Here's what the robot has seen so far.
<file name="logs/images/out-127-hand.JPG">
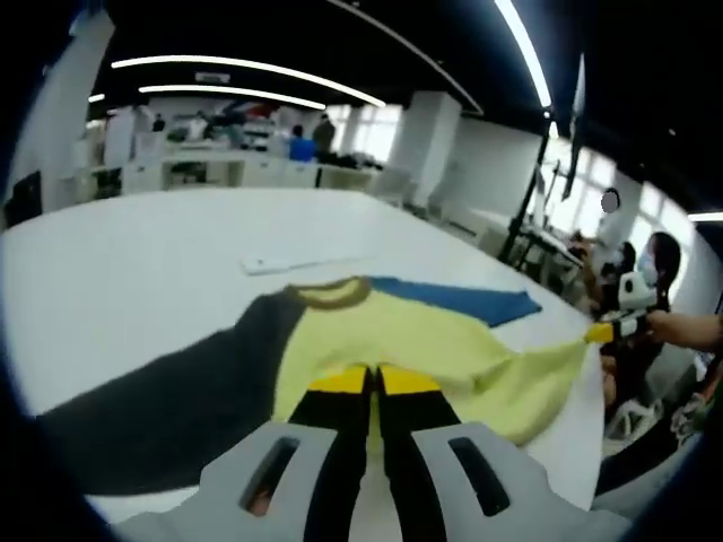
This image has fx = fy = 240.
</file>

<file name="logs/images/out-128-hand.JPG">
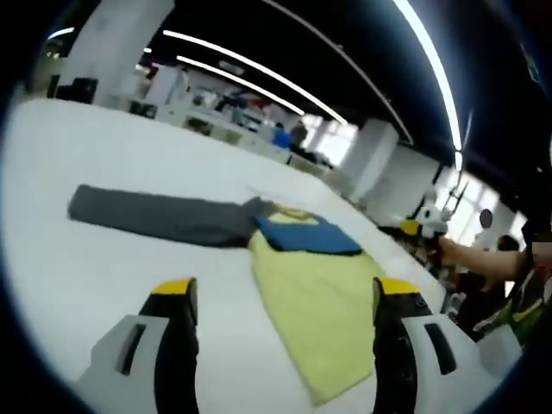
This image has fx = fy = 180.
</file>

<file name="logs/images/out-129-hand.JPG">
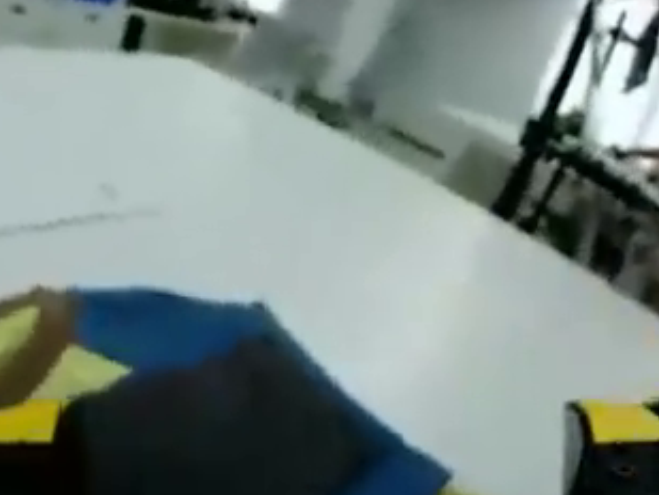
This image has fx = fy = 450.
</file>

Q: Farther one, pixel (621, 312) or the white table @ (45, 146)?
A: Of pixel (621, 312) and the white table @ (45, 146), the one with the larger depth is pixel (621, 312).
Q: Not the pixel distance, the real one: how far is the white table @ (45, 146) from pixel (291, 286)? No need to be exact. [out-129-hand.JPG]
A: Between the white table @ (45, 146) and pixel (291, 286), the distance is 0.3 metres.
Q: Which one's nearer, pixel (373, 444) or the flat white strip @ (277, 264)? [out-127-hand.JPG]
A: Between the flat white strip @ (277, 264) and pixel (373, 444), the nearer to the camera turns out to be pixel (373, 444).
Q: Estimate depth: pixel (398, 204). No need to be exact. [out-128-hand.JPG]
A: Relative to the camera, pixel (398, 204) sits at a depth of 4.0 metres.
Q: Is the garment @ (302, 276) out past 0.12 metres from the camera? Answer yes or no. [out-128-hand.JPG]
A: yes
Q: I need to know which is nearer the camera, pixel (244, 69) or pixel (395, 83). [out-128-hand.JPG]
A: Pixel (244, 69) and pixel (395, 83) differ in depth, and the closer of them is pixel (395, 83).
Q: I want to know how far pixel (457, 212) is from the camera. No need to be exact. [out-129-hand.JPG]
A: Judging by eye, pixel (457, 212) is 0.6 metres from the camera.
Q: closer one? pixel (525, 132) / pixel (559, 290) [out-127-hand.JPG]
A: Of pixel (525, 132) and pixel (559, 290), the camera is closer to pixel (559, 290).
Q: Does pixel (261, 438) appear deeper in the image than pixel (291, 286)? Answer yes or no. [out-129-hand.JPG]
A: no
